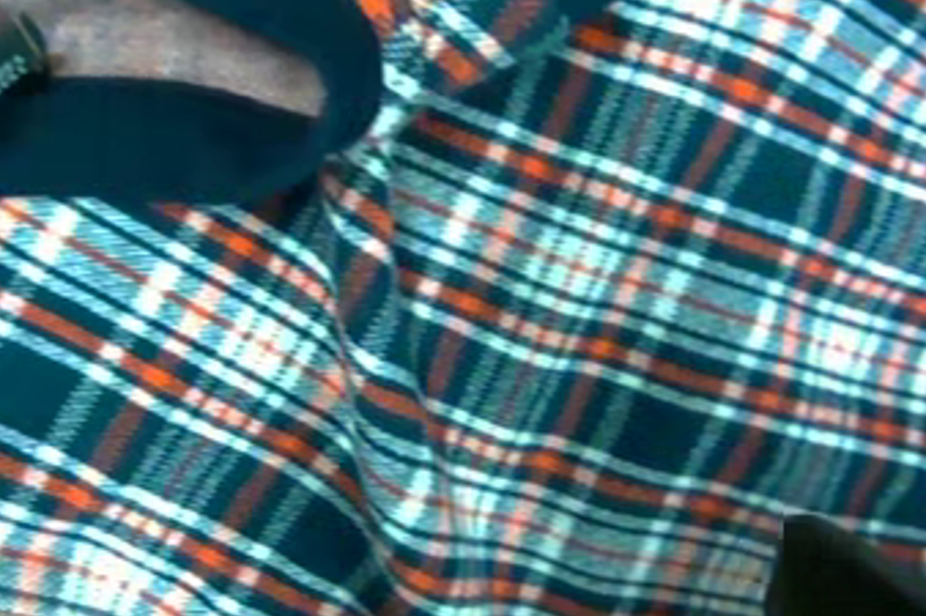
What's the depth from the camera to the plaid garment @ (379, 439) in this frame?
21.1 cm
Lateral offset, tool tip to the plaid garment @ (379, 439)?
right: 0.8 cm
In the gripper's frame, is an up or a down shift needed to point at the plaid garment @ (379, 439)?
down
